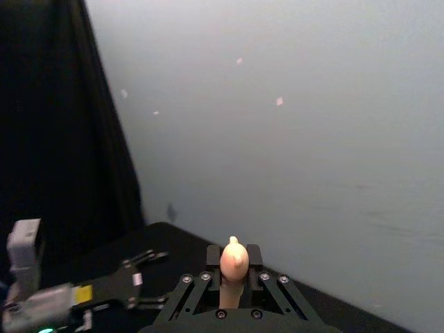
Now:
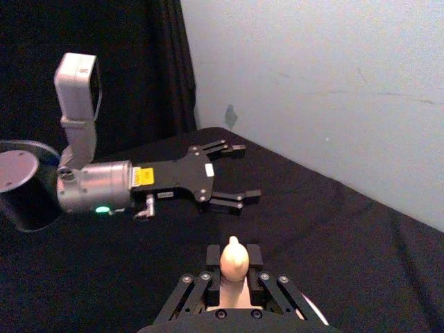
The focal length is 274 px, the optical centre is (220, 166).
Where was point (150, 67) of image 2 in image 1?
[97, 176]
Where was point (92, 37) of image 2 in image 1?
[42, 159]
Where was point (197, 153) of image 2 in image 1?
[128, 265]
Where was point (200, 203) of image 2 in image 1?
[130, 310]
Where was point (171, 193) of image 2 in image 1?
[106, 305]
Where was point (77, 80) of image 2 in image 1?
[24, 243]
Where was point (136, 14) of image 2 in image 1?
[82, 136]
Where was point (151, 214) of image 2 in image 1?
[88, 327]
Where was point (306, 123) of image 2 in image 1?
[227, 217]
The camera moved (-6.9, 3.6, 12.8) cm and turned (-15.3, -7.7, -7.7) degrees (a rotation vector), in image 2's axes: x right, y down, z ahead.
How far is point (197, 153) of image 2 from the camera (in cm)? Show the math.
In image 1: (128, 265)
Lens distortion: small
With the camera's turn undone = (128, 265) rotated by (15.3, 7.7, 7.7) degrees = (164, 176)
Shift in x = 164 - 197 = -33 px
Pixels from centre = 164 - 220 = -56 px
Depth = (focal length * move right - pixels from centre * move ahead) / shift = (274 * (-6.9) - (-56) * 12.8) / (-33) = (-1890.6 - (-716.8)) / (-33) = -1173.8 / (-33) = 35.6 cm
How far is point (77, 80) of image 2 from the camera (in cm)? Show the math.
In image 1: (24, 243)
Lens distortion: small
With the camera's turn undone = (24, 243) rotated by (15.3, 7.7, 7.7) degrees = (76, 143)
Shift in y = 143 - 80 = 63 px
Pixels from centre = 143 - 166 = -23 px
Depth = (focal length * move down - pixels from centre * move ahead) / shift = (274 * 3.6 - (-23) * 12.8) / 63 = (986.4 - (-294.4)) / 63 = 1280.8 / 63 = 20.3 cm
